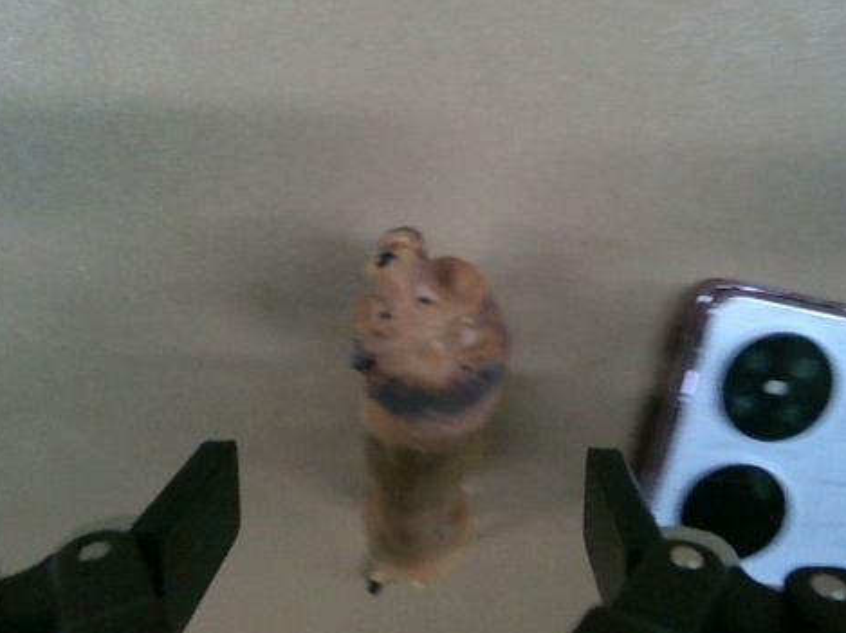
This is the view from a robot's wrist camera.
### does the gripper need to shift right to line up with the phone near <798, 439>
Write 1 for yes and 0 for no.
1

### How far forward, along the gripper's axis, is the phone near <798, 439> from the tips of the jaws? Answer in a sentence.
The forward offset of the phone near <798, 439> from the gripper's fingertips along the tool axis is 1.1 in.

